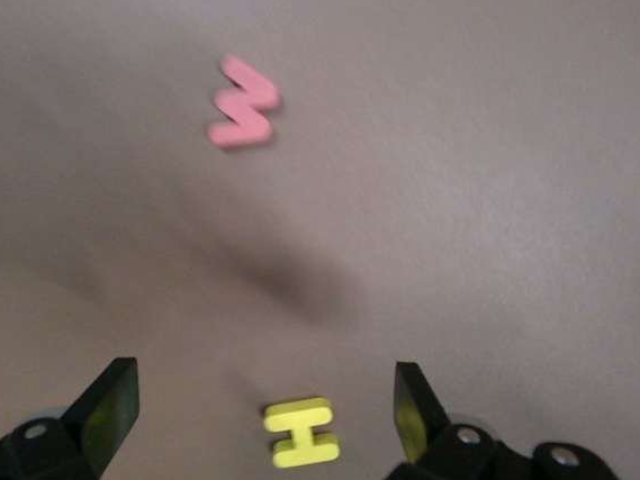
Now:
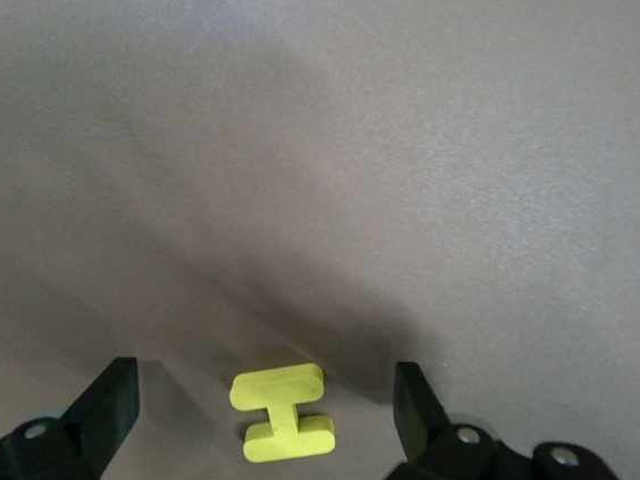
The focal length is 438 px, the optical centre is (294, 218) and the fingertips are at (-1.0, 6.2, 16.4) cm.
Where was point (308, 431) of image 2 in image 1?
[320, 444]
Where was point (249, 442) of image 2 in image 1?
[277, 454]
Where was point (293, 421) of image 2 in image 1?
[309, 438]
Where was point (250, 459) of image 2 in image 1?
[278, 465]
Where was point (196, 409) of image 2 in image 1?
[236, 431]
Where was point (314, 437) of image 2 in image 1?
[324, 449]
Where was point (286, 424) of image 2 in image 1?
[304, 440]
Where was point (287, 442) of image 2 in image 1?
[305, 452]
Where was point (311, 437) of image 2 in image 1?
[321, 449]
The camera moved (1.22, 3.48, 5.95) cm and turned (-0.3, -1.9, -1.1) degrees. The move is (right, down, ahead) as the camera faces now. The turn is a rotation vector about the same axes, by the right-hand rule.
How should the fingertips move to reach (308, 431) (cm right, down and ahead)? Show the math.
Same point in image 1: (320, 444)
Lens distortion: small
With the camera's turn undone = (320, 444) rotated by (0.3, 1.9, 1.1) degrees = (330, 442)
Disparity in x = 330 - 308 = 22 px
Pixels from centre = 330 - 294 = 36 px
Depth = (focal length × move right - pixels from centre × move ahead) / disparity = (438 × 1.22 - 36 × 5.95) / 22 = (534.36 - 214.2) / 22 = 320.16 / 22 = 14.6 cm
Right of the camera = (x - centre x) × depth / focal length = (308 - 294) × 14.6 / 438 = 0.5 cm
Down from the camera = (y - centre y) × depth / focal length = (431 - 218) × 14.6 / 438 = 7.1 cm
From the fingertips = (right, down, depth) - fingertips = (0.5, 7.1, 14.6) - (-1.0, 6.2, 16.4) = (1.5, 0.9, -1.8) cm
If I closed now, would that point be between the fingertips? yes
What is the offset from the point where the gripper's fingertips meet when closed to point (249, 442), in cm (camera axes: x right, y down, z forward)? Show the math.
Same point in image 1: (277, 454)
Lens distortion: small
With the camera's turn undone = (277, 454) rotated by (0.3, 1.9, 1.1) degrees = (287, 451)
Disparity in x = 287 - 249 = 38 px
Pixels from centre = 287 - 294 = -7 px
Depth = (focal length × move right - pixels from centre × move ahead) / disparity = (438 × 1.22 - (-7) × 5.95) / 38 = (534.36 - (-41.65)) / 38 = 576.01 / 38 = 15.2 cm
Right of the camera = (x - centre x) × depth / focal length = (249 - 294) × 15.2 / 438 = -1.6 cm
Down from the camera = (y - centre y) × depth / focal length = (442 - 218) × 15.2 / 438 = 7.8 cm
From the fingertips = (right, down, depth) - fingertips = (-1.6, 7.8, 15.2) - (-1.0, 6.2, 16.4) = (-0.6, 1.6, -1.2) cm
If I closed now, would that point be between the fingertips? maybe
